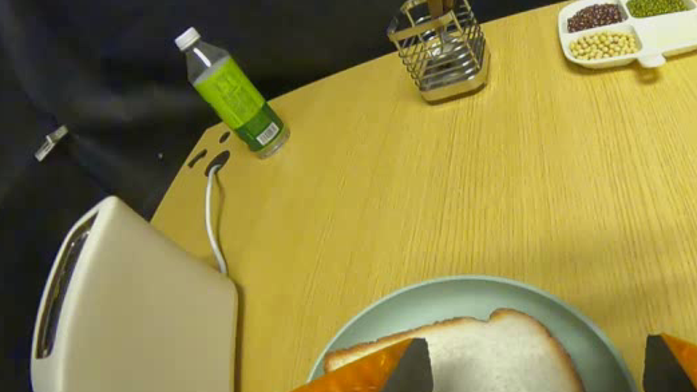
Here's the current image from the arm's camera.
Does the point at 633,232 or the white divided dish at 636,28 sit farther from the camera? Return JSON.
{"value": "white divided dish at 636,28"}
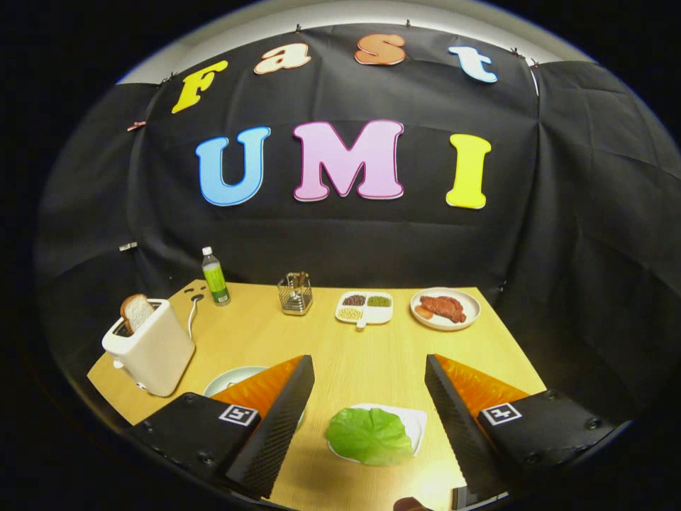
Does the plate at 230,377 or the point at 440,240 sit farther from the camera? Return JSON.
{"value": "point at 440,240"}
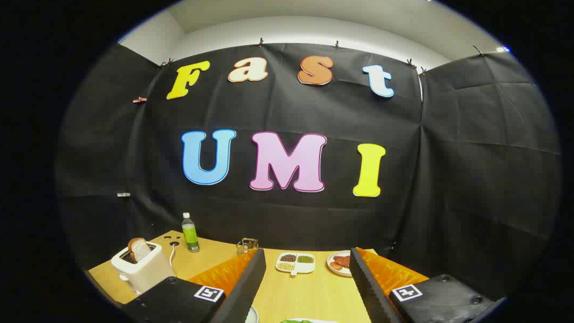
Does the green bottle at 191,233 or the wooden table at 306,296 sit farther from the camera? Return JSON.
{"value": "green bottle"}
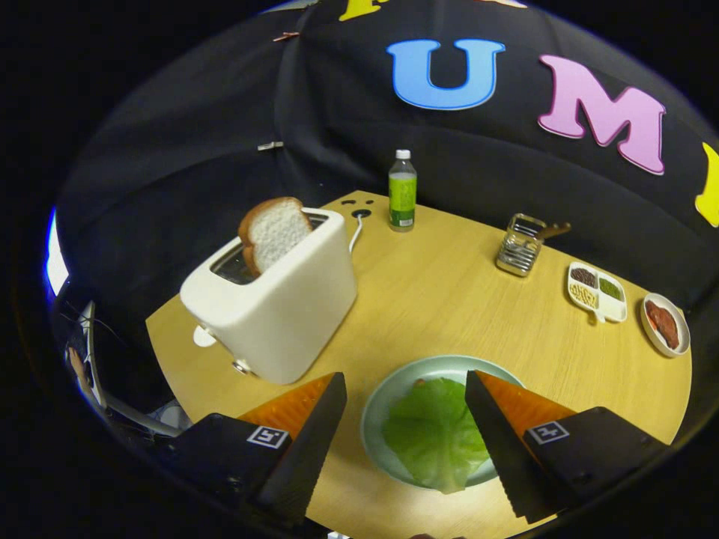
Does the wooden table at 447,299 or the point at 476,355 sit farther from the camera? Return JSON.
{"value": "wooden table at 447,299"}
